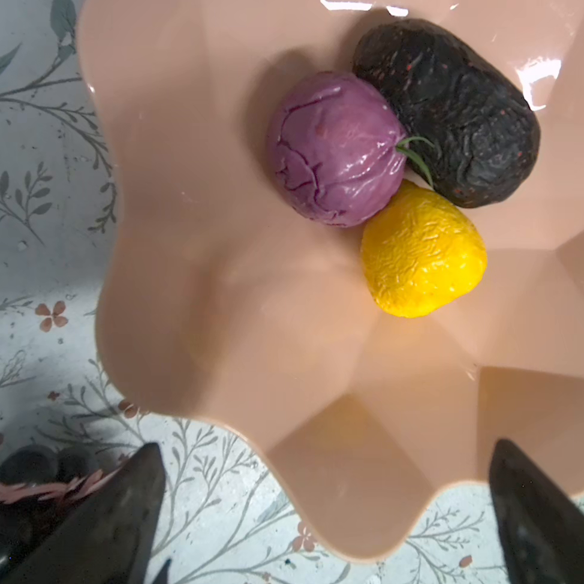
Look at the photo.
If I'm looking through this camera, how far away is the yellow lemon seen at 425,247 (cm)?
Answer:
15.8 cm.
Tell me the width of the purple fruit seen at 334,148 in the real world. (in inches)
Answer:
2.0 in.
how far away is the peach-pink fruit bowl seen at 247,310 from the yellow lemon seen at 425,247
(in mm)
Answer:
76 mm.
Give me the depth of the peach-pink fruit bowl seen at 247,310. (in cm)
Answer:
16.7 cm.
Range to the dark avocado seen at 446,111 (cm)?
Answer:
16.0 cm.
